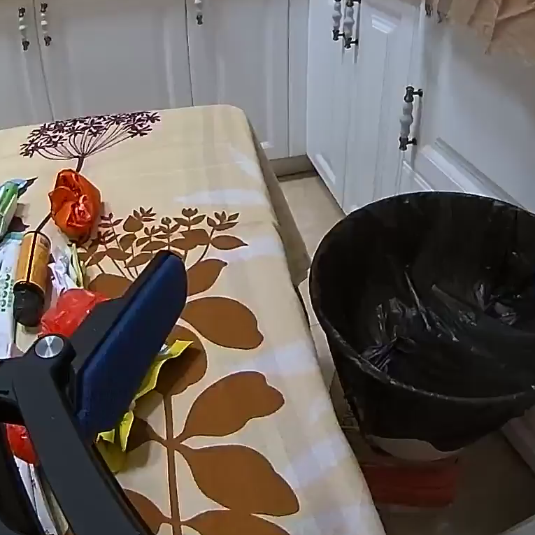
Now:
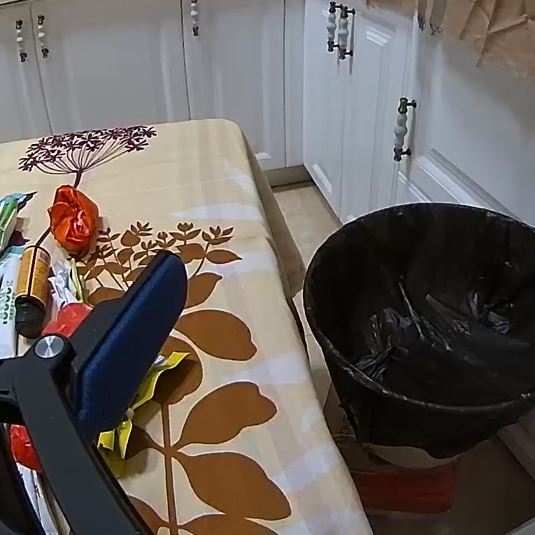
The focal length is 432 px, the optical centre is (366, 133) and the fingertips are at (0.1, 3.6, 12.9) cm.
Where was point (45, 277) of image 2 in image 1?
[44, 264]
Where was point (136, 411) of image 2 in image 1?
[137, 402]
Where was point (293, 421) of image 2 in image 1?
[301, 412]
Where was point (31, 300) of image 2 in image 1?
[31, 286]
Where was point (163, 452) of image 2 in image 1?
[165, 445]
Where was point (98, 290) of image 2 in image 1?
[100, 277]
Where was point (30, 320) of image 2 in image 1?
[29, 307]
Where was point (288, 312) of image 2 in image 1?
[295, 300]
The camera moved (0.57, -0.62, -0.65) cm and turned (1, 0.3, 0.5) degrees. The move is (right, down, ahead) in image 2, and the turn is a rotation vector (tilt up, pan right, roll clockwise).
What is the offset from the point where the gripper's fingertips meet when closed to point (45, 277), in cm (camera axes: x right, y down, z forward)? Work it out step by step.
In image 1: (44, 264)
Lens distortion: too large to triangulate
Estimated depth ~ 22.7 cm
Right of the camera ~ -22.5 cm
Down from the camera ~ 10.1 cm
Offset = (right, down, depth) - fingertips = (-22.5, 10.1, 22.7) - (0.1, 3.6, 12.9) = (-22.6, 6.5, 9.8) cm
Between the fingers? no
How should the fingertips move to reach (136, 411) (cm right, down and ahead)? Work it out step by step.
In image 1: (137, 402)
Lens distortion: too large to triangulate
Estimated depth ~ 17.2 cm
Right of the camera ~ -12.4 cm
Down from the camera ~ 15.0 cm
Offset = (right, down, depth) - fingertips = (-12.4, 15.0, 17.2) - (0.1, 3.6, 12.9) = (-12.5, 11.4, 4.3) cm
Between the fingers? no
